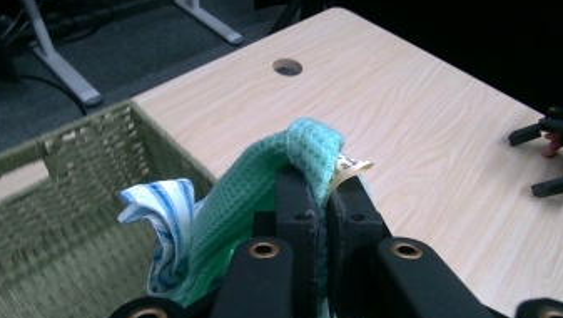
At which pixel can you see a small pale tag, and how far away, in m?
(353, 168), 0.097 m

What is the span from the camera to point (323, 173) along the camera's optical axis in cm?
9.4

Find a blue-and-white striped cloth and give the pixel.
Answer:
(161, 220)

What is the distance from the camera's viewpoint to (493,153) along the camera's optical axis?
524 mm

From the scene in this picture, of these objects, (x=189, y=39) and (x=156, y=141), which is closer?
(x=156, y=141)

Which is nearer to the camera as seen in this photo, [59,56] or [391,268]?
[391,268]

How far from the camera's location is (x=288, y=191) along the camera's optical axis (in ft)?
0.300

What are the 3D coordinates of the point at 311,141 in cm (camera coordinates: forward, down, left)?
(9.9, -0.5, -0.8)

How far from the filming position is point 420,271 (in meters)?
0.065

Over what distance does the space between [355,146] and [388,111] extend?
0.103m

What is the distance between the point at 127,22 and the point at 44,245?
175.6 cm

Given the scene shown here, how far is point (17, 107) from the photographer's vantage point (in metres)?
1.396

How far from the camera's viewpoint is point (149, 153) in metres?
0.372

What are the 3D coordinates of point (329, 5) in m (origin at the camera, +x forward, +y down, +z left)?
(1.738, -0.725, -0.229)

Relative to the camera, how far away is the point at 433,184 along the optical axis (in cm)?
46.9

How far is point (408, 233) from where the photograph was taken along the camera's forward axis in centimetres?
41.6

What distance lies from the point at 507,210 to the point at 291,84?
345mm

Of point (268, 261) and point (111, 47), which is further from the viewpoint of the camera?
point (111, 47)

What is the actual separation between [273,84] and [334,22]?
0.243 m
